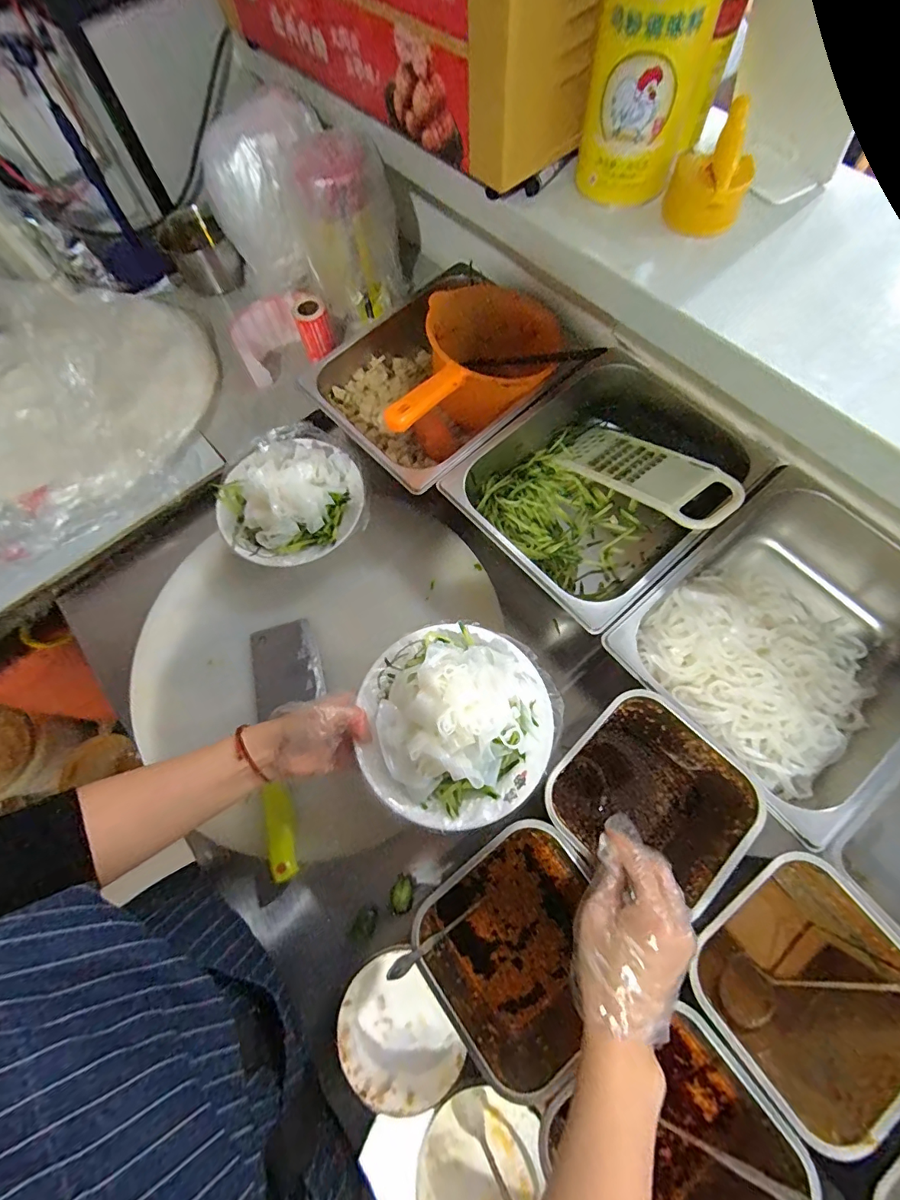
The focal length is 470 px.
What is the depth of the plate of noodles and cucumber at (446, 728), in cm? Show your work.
Opposite edges: (458, 622), (458, 832)
Actual span ≈ 19.6 cm
Span in the image = 832 - 622 = 210 px
Depth = focal length × actual span / span in the image = 470 × 19.6 / 210 = 43.9 cm
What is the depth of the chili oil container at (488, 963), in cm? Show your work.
Opposite edges: (529, 820), (515, 1103)
Actual span ≈ 25.7 cm
Span in the image = √((529 - 515)² + (1103 - 820)²) = 283 px
Depth = focal length × actual span / span in the image = 470 × 25.7 / 283 = 42.7 cm
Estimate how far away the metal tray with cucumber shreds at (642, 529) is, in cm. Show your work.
Opposite edges: (513, 564), (692, 402)
Actual span ≈ 31.2 cm
Span in the image = √((692 - 513)² + (564 - 402)²) = 241 px
Depth = focal length × actual span / span in the image = 470 × 31.2 / 241 = 60.8 cm
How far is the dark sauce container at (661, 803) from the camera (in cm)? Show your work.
Opposite edges: (576, 743), (729, 878)
Actual span ≈ 20.3 cm
Span in the image = √((729 - 576)² + (878 - 743)²) = 204 px
Depth = focal length × actual span / span in the image = 470 × 20.3 / 204 = 46.8 cm
